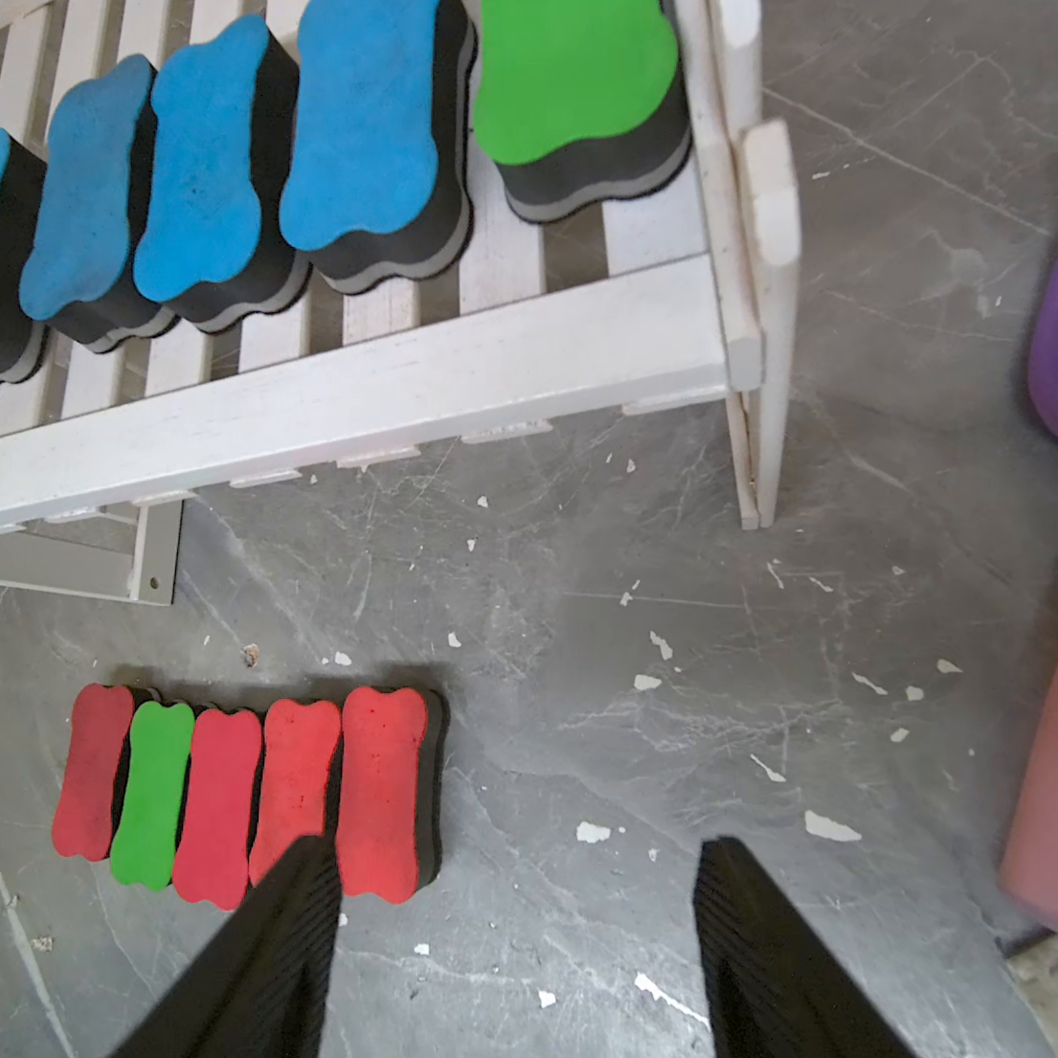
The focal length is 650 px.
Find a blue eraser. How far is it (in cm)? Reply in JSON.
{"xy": [220, 266], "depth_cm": 14.8}
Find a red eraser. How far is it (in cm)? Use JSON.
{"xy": [227, 736], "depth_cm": 27.6}
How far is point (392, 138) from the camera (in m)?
0.138
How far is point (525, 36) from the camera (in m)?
0.129
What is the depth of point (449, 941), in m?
0.245
